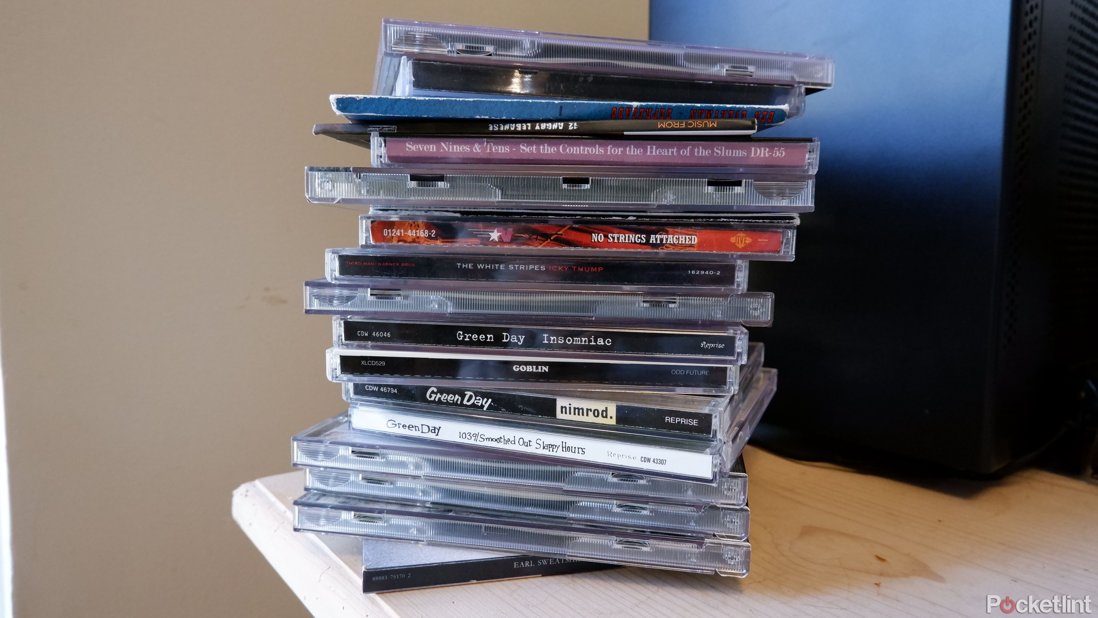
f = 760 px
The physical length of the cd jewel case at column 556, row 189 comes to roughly 14.3 cm.
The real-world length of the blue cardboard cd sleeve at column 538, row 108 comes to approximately 12.3 cm.
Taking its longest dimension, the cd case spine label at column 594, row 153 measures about 12.2 cm.
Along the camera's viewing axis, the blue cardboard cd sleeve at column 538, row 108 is 20.7 cm out.
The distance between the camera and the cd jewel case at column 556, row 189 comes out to 21.5 cm.
